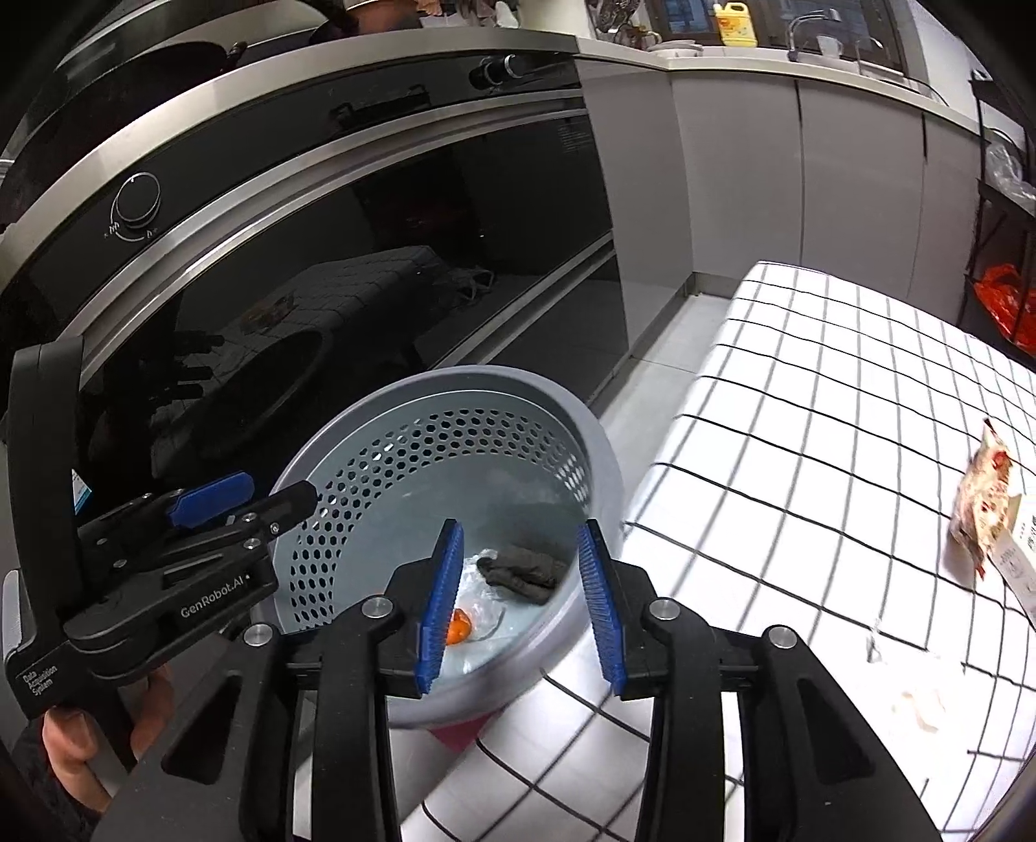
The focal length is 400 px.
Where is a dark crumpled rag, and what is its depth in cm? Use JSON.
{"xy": [524, 570], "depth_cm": 44.0}
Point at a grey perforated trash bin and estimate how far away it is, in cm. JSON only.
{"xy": [570, 414], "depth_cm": 24.8}
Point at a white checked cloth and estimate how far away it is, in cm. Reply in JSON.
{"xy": [842, 414], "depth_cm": 21.8}
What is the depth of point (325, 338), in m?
0.356
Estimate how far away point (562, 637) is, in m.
0.164
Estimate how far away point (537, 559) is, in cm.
44.4
